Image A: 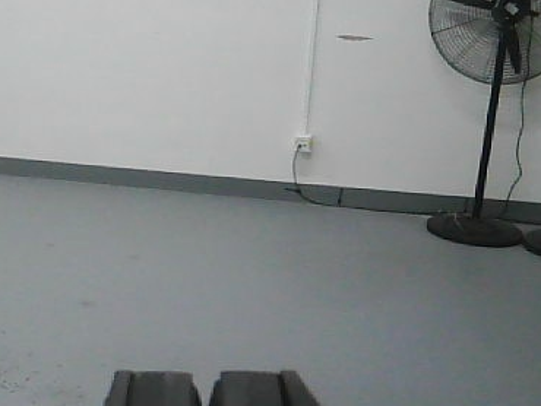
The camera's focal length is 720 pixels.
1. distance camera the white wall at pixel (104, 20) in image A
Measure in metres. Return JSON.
{"result_m": 3.46}
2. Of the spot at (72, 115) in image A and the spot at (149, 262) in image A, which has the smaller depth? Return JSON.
{"result": "spot at (149, 262) in image A"}
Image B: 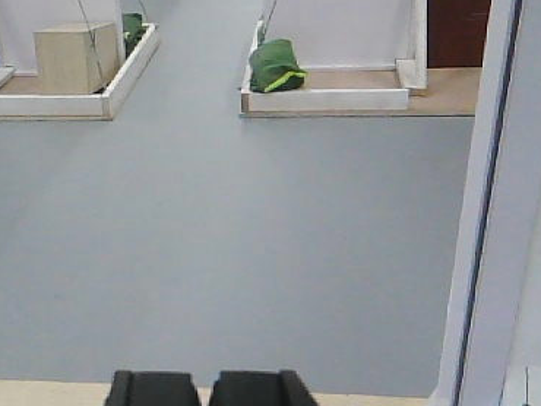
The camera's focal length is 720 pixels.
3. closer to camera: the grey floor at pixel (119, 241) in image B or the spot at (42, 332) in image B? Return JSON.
{"result": "spot at (42, 332) in image B"}
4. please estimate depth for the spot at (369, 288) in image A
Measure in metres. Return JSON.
{"result_m": 2.65}
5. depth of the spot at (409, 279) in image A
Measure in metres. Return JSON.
{"result_m": 2.77}
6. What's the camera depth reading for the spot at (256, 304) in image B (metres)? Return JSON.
{"result_m": 1.70}
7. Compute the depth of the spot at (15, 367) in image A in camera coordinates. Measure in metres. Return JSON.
{"result_m": 1.92}
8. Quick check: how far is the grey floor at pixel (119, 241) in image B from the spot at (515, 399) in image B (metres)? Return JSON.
{"result_m": 1.49}
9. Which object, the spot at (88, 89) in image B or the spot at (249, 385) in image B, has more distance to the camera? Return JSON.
{"result": "spot at (88, 89) in image B"}
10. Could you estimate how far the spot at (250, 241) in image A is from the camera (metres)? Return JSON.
{"result_m": 3.02}
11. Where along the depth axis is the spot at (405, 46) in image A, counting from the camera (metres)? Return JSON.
{"result_m": 3.40}
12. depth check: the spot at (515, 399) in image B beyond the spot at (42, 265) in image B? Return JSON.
{"result": false}
